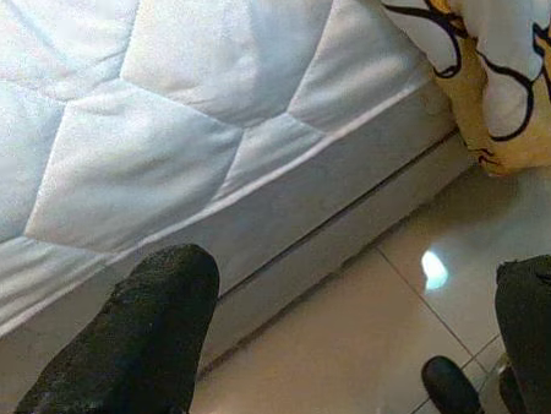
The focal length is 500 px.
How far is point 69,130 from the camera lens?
0.981ft

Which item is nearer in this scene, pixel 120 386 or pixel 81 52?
pixel 120 386

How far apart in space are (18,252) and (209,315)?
245 mm

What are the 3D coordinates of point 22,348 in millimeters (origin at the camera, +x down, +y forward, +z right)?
(99, 362, -176)

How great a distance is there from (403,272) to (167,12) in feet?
2.009

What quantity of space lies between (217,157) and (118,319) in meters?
0.279

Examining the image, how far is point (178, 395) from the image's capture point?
0.260ft

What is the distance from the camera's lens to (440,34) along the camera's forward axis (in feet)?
1.166

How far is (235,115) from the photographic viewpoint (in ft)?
1.111

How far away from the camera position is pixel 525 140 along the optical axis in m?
0.412

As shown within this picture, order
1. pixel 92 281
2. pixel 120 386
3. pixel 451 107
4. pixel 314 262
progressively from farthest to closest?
pixel 314 262, pixel 451 107, pixel 92 281, pixel 120 386

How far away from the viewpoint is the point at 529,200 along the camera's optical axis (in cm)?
86.1

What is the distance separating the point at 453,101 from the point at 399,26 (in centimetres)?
12.5

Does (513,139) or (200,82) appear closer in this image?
(200,82)

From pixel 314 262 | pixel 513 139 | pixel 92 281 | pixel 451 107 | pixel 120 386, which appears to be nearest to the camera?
pixel 120 386

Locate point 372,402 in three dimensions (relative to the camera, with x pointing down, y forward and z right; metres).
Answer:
(0.293, 0.732, 0.146)

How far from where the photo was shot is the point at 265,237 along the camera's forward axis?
48.1 cm

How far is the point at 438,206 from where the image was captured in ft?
2.816

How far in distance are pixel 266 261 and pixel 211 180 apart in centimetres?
20.0

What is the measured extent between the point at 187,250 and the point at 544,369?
0.068 meters

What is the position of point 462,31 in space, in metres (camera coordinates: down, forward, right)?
(-0.128, 0.366, 0.136)

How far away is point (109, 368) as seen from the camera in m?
0.064
